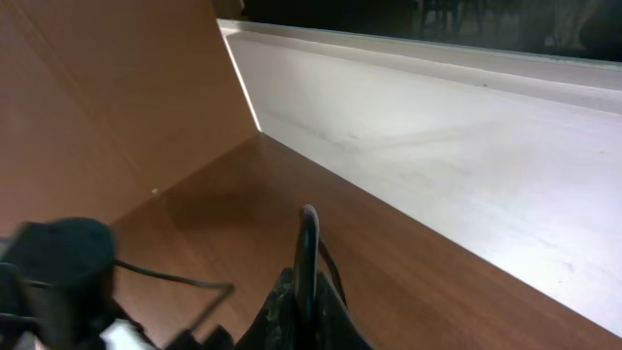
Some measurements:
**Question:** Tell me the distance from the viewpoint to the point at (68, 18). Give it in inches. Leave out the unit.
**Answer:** 28.3

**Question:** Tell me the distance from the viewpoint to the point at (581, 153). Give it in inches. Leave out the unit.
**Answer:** 14.8

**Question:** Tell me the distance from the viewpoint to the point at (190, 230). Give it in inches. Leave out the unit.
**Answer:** 34.3

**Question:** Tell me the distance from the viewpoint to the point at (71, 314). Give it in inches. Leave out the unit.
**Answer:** 8.5

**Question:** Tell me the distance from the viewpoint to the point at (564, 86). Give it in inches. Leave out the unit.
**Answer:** 14.3

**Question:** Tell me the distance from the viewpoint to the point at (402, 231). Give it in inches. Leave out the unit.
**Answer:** 28.1

